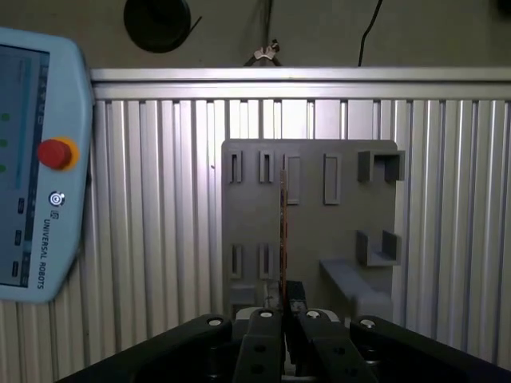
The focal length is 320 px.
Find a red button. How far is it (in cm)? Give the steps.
Pixel: (53, 153)
Edge pixels: (50, 168), (59, 140)
Span in the image = √((59 − 50)² + (168 − 140)²) = 29 px
Real span ≈ 2.9 cm
Depth = focal length × real span / span in the image = 320 × 2.9 / 29 = 32.0 cm
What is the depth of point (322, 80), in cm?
37.0
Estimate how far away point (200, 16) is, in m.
1.15
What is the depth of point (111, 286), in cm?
38.1
